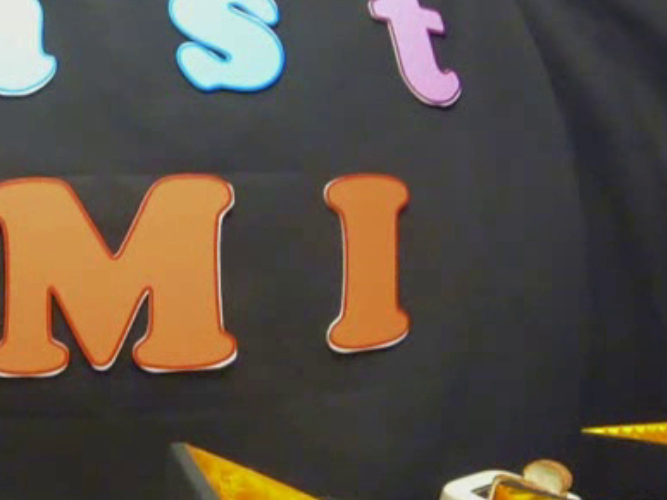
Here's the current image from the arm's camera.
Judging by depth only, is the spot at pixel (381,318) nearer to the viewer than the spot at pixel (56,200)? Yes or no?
No.
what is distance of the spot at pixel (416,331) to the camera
84.2 cm.
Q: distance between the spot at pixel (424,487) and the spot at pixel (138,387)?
49.8 cm.
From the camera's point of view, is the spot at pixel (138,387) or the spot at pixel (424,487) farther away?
The spot at pixel (424,487).
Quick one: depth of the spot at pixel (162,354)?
70.3 cm.
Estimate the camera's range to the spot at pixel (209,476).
13.1 cm.
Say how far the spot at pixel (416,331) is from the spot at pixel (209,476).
73.2 cm.
